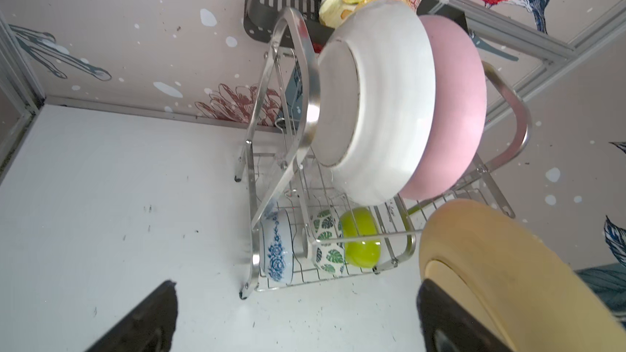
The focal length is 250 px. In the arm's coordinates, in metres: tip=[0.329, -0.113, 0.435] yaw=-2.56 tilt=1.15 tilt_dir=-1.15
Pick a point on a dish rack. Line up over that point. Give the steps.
Dish rack: at (313, 95)
Where the gripper would land: (207, 341)
Error right in the picture: about 0.029 m
Error up in the picture: about 0.147 m
Picture right, in the arm's axes = (cos(yaw), sin(yaw)) = (cos(-2.56), sin(-2.56)) = (-0.836, -0.549)
Picture up, in the arm's axes = (-sin(yaw), cos(yaw)) = (0.549, -0.836)
Move = error right * picture right + error up * picture up = 0.029 * (-0.836, -0.549) + 0.147 * (0.549, -0.836) = (0.056, -0.139) m
Target = tip + move = (0.329, -0.113) + (0.056, -0.139) = (0.385, -0.252) m
Distance to move = sqrt(0.056^2 + (-0.139)^2) = 0.150 m
Lined up to begin with (within 0.02 m)? 0.150 >= 0.02, so no
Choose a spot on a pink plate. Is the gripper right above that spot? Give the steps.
Pink plate: at (459, 106)
Where the gripper would land: (207, 341)
Error right in the picture: about 0.148 m
Error up in the picture: about 0.137 m
Picture right, in the arm's axes = (cos(yaw), sin(yaw)) = (cos(-2.56), sin(-2.56)) = (-0.836, -0.549)
Picture up, in the arm's axes = (-sin(yaw), cos(yaw)) = (0.549, -0.836)
Move = error right * picture right + error up * picture up = 0.148 * (-0.836, -0.549) + 0.137 * (0.549, -0.836) = (-0.049, -0.196) m
Target = tip + move = (0.329, -0.113) + (-0.049, -0.196) = (0.280, -0.309) m
Distance to move = sqrt((-0.049)^2 + (-0.196)^2) = 0.202 m
Lined up (within 0.02 m)? 0.202 >= 0.02, so no
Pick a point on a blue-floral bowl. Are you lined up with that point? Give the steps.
Blue-floral bowl: at (276, 251)
Where the gripper would land: (207, 341)
Error right in the picture: about 0.073 m
Error up in the picture: about 0.103 m
Picture right, in the arm's axes = (cos(yaw), sin(yaw)) = (cos(-2.56), sin(-2.56)) = (-0.836, -0.549)
Picture up, in the arm's axes = (-sin(yaw), cos(yaw)) = (0.549, -0.836)
Move = error right * picture right + error up * picture up = 0.073 * (-0.836, -0.549) + 0.103 * (0.549, -0.836) = (-0.004, -0.126) m
Target = tip + move = (0.329, -0.113) + (-0.004, -0.126) = (0.325, -0.239) m
Distance to move = sqrt((-0.004)^2 + (-0.126)^2) = 0.126 m
Lined up (within 0.02 m)? 0.126 >= 0.02, so no
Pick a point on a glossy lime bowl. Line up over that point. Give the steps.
Glossy lime bowl: at (362, 254)
Where the gripper would land: (207, 341)
Error right in the picture: about 0.242 m
Error up in the picture: about 0.116 m
Picture right, in the arm's axes = (cos(yaw), sin(yaw)) = (cos(-2.56), sin(-2.56)) = (-0.836, -0.549)
Picture up, in the arm's axes = (-sin(yaw), cos(yaw)) = (0.549, -0.836)
Move = error right * picture right + error up * picture up = 0.242 * (-0.836, -0.549) + 0.116 * (0.549, -0.836) = (-0.139, -0.230) m
Target = tip + move = (0.329, -0.113) + (-0.139, -0.230) = (0.190, -0.343) m
Distance to move = sqrt((-0.139)^2 + (-0.230)^2) = 0.269 m
Lined up to begin with (within 0.02 m)? 0.269 >= 0.02, so no
